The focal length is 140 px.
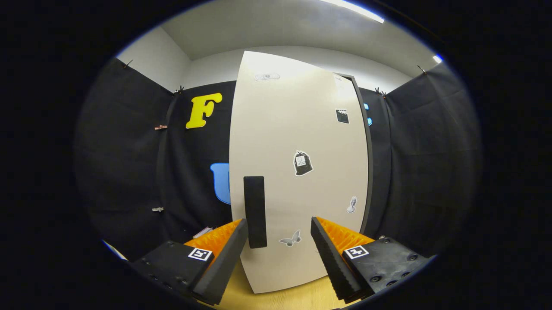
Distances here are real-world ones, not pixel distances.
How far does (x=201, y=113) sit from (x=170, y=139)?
0.298 metres

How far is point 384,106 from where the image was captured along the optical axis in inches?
35.76

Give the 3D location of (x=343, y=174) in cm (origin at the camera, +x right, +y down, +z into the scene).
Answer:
(14.5, 3.5, 29.9)

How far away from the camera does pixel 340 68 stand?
3.091 ft

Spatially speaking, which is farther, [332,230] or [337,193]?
[337,193]

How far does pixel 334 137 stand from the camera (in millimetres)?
295

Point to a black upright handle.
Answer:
(255, 212)

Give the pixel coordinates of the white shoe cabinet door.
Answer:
(297,172)

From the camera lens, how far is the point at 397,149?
834 mm

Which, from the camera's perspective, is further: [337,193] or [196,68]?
[196,68]

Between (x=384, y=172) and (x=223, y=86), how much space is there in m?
1.409

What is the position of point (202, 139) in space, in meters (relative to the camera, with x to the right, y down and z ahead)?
(-0.469, -0.149, 0.757)

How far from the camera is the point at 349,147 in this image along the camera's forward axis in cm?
31.3

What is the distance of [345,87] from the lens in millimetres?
333

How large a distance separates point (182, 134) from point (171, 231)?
2.459 ft

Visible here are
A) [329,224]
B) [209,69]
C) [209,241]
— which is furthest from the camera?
[209,69]

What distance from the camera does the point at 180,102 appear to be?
791 millimetres

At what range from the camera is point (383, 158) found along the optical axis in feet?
2.918

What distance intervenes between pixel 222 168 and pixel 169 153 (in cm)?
42.6
